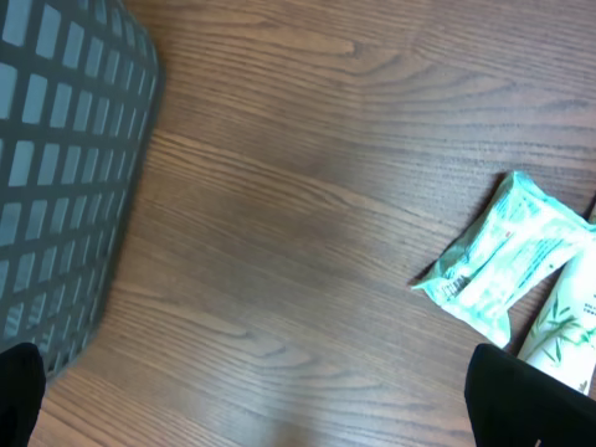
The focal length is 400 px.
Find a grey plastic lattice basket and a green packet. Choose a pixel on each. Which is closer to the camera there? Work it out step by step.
Grey plastic lattice basket: pixel (20, 88), depth ≈ 20.3 cm
Green packet: pixel (528, 234), depth ≈ 31.0 cm
Compare the depths: 20.3 < 31.0
Closer to the camera: grey plastic lattice basket
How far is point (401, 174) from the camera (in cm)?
35.3
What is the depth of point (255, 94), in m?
0.378
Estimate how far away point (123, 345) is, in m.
0.441
